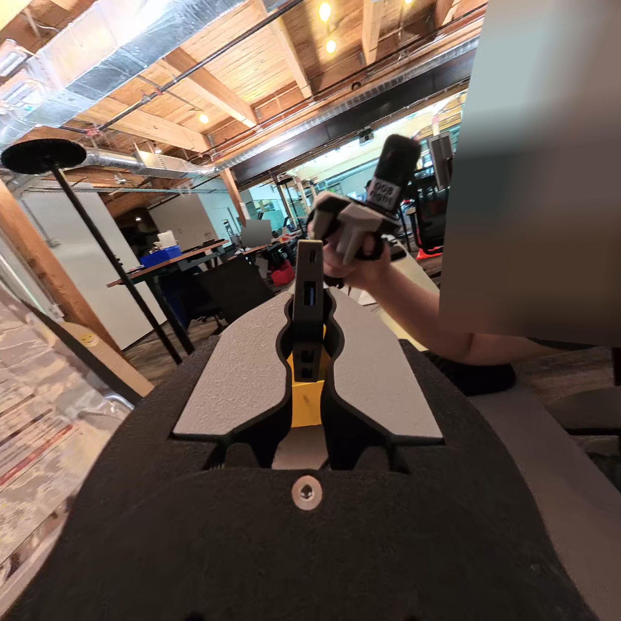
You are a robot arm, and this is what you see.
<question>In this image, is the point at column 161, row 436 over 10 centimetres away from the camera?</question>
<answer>Nope.</answer>
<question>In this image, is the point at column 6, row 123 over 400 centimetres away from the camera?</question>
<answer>Nope.</answer>
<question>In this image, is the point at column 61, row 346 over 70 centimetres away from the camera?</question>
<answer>Nope.</answer>
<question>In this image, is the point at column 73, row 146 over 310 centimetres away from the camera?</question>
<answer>Nope.</answer>
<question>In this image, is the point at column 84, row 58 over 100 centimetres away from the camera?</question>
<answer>Yep.</answer>
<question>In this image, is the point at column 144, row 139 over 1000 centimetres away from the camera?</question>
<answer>Nope.</answer>
